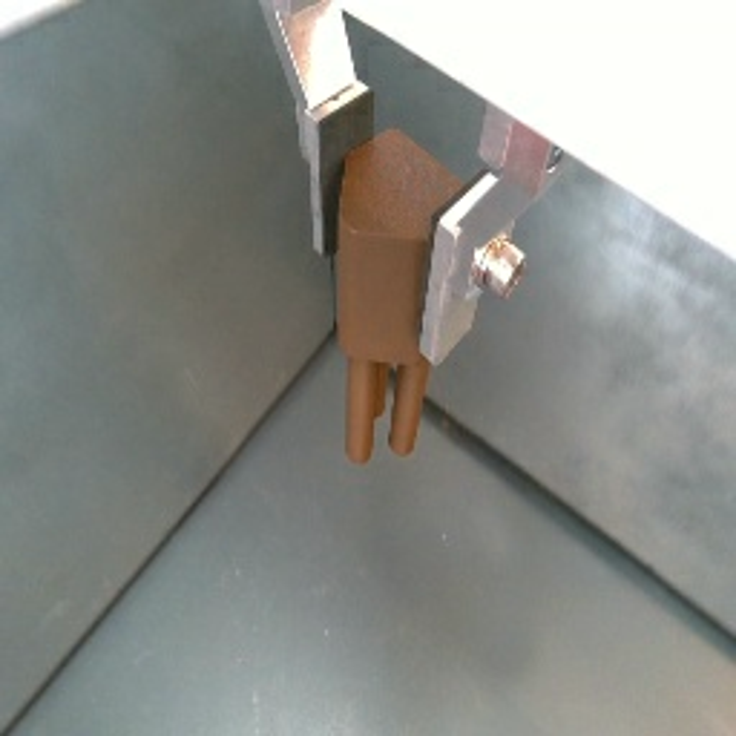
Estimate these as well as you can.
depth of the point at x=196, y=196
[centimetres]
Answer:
28.2 centimetres
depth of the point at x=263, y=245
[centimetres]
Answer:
30.9 centimetres
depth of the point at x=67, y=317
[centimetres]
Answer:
24.0 centimetres
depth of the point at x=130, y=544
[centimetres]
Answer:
25.7 centimetres
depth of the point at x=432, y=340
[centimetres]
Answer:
12.5 centimetres
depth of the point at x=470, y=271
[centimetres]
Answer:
11.4 centimetres
